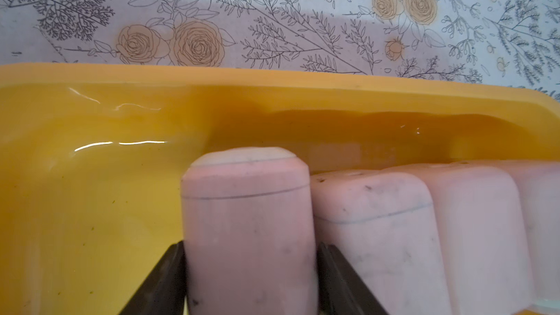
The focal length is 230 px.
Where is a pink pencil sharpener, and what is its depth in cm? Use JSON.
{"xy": [247, 199], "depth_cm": 8.0}
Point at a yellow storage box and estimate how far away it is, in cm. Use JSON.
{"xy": [171, 76], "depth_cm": 9.7}
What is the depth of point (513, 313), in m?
0.11
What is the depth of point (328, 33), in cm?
19.8
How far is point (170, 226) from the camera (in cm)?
15.5
